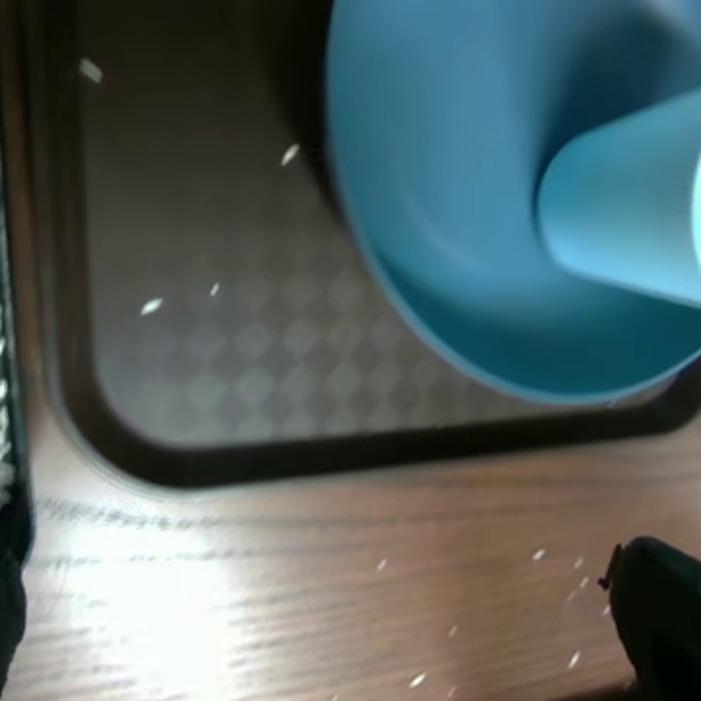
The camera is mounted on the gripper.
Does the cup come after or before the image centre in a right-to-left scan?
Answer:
before
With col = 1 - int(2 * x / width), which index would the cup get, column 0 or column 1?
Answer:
column 0
